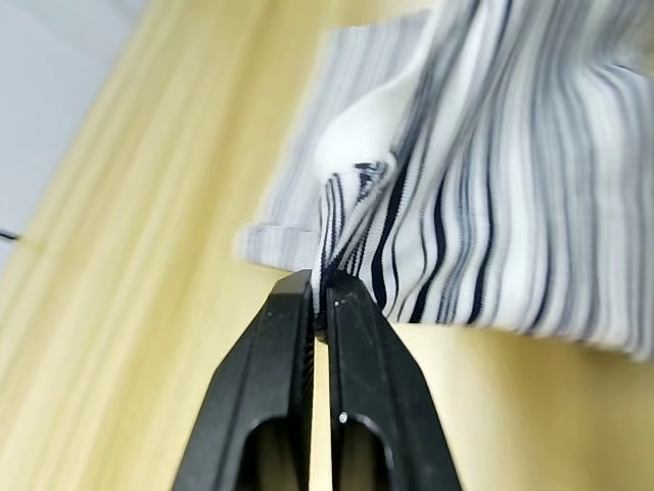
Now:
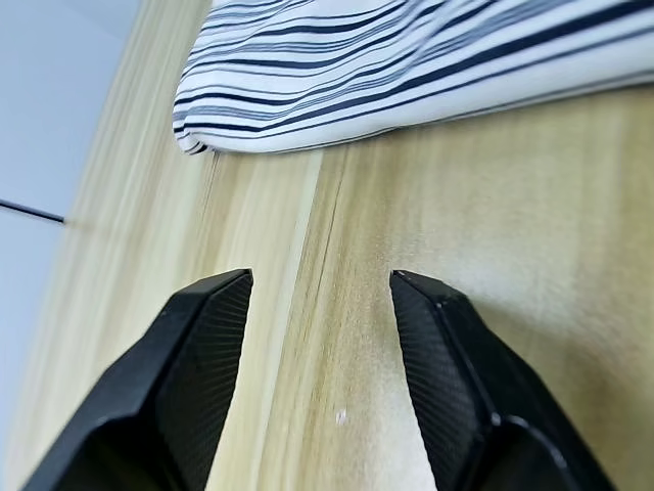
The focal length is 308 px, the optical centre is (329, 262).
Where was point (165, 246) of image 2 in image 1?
[234, 317]
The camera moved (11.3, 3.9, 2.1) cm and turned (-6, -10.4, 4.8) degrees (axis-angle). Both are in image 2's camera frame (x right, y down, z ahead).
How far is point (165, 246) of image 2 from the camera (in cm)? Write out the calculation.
In image 1: (234, 317)
Lens distortion: small
With the camera's turn undone = (234, 317) rotated by (6, 10.4, -4.8) degrees = (297, 288)
Parallax in x = 297 - 165 = 132 px
Pixels from centre = 297 - 329 = -32 px
Depth = (focal length * move right - pixels from centre * move ahead) / parallax = (308 * 11.3 - (-32) * 2.1) / 132 = (3480.4 - (-67.2)) / 132 = 3547.6 / 132 = 26.9 cm
